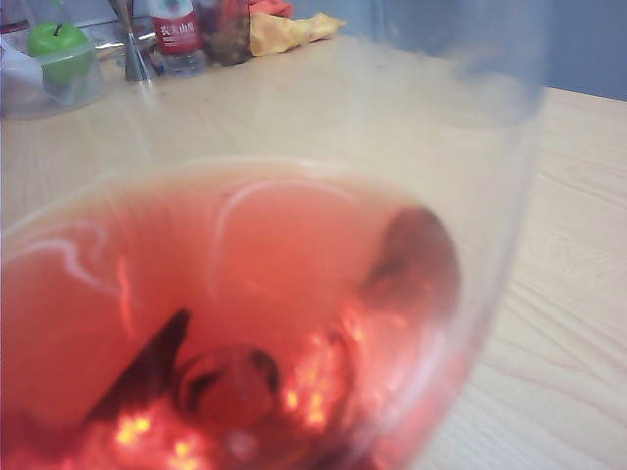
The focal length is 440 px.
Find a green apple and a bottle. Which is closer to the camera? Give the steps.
Green apple: pixel (51, 38), depth ~ 61.0 cm
Bottle: pixel (174, 22), depth ~ 68.3 cm
Compare the depths: 61.0 < 68.3
Answer: green apple
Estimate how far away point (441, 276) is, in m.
0.258
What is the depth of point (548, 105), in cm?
51.4
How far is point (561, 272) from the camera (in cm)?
26.1
